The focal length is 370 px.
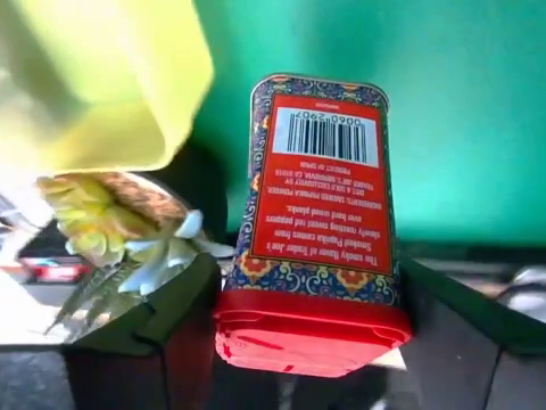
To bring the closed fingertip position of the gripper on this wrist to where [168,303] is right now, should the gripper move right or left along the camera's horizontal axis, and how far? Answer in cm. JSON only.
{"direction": "left", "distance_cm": 2.9}

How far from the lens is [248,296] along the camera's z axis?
77 millimetres

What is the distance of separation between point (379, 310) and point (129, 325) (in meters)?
0.051

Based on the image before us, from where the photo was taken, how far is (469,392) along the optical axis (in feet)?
0.219

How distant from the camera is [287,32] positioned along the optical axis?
7.06 inches

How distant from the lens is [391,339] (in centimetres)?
8.0

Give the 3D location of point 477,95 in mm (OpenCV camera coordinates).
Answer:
(97, -52, 176)

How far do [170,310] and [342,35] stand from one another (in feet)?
0.504

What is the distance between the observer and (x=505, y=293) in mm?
229

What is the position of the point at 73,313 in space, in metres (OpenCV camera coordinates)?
(-0.112, 0.061, 0.203)

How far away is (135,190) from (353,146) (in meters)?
0.128

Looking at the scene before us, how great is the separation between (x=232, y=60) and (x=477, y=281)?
0.200 m

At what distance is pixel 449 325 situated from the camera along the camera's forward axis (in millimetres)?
72

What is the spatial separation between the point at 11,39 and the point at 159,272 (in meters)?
0.161

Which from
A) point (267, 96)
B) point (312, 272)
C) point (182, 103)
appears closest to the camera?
point (312, 272)

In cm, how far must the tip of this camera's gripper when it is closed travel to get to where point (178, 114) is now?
9.6

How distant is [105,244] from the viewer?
20.2cm

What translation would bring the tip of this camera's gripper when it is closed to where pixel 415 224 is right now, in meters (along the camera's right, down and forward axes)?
(0.085, -0.007, 0.132)

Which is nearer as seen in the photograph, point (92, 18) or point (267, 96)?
point (267, 96)

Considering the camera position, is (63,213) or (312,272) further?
(63,213)

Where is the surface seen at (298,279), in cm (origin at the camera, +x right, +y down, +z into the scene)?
(0.6, 1.6, 8.0)

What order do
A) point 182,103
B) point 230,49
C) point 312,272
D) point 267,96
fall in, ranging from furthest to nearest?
point 230,49 → point 182,103 → point 267,96 → point 312,272

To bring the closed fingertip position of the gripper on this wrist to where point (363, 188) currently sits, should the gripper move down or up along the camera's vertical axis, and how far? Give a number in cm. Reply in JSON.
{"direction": "up", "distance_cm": 2.4}

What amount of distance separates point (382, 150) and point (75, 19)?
0.636ft

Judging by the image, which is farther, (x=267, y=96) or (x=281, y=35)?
(x=281, y=35)

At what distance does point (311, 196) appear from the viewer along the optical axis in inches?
3.59

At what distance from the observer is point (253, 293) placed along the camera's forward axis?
0.078m
